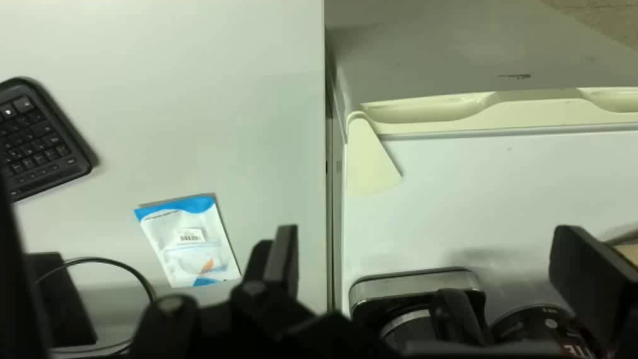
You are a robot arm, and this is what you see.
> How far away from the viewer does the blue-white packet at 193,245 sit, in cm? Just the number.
86.5
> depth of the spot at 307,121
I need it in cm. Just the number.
73.4
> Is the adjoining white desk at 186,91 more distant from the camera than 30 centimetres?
yes
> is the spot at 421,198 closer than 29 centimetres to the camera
no
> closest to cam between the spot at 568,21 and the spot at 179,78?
spot at 179,78
